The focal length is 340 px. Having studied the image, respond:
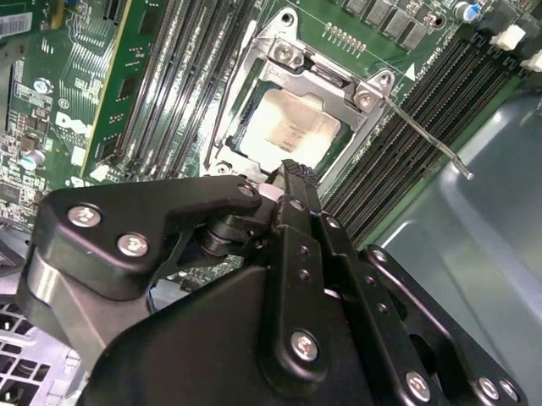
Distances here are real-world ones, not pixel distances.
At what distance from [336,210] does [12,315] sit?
0.784 ft

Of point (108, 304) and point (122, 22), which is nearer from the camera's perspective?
point (108, 304)

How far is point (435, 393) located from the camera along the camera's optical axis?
67 millimetres

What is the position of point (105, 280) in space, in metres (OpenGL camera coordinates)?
(-0.032, -0.015, -0.064)

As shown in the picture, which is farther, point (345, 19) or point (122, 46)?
point (345, 19)

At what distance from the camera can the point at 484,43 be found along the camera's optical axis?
0.146 metres

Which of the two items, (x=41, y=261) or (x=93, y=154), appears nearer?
(x=41, y=261)

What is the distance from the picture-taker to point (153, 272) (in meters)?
0.070

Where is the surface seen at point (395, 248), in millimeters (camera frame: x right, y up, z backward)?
(79, -29, -209)

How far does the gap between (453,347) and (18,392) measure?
0.250m

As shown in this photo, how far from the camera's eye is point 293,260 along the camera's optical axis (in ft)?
0.282

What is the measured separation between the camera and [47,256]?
6.6 cm

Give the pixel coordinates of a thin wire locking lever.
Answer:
(436, 143)

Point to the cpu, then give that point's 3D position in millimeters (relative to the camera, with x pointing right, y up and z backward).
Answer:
(292, 127), at (12, 38, -172)

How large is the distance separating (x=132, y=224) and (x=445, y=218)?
16.6 cm

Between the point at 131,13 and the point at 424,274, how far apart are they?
0.598ft

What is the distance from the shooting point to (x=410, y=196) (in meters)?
0.205

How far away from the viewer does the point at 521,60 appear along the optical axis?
0.492 ft

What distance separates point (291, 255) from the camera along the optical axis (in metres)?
0.087
